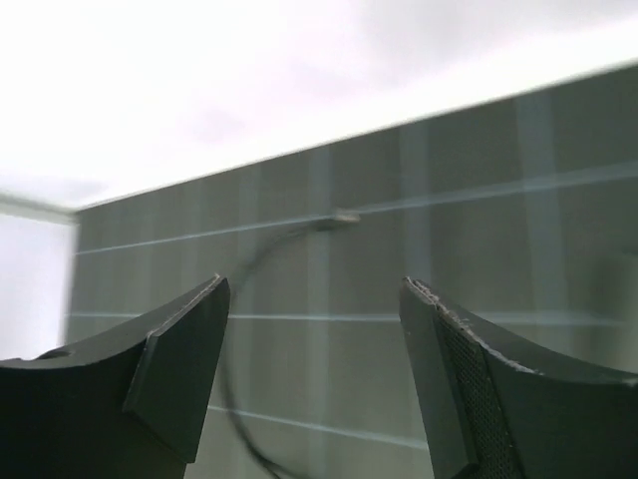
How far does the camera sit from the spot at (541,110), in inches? Approximately 12.6 in
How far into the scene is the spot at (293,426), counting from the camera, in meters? Approximately 0.402 m
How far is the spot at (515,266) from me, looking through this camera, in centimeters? Approximately 31.4 cm
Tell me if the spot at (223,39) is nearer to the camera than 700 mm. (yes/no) Yes
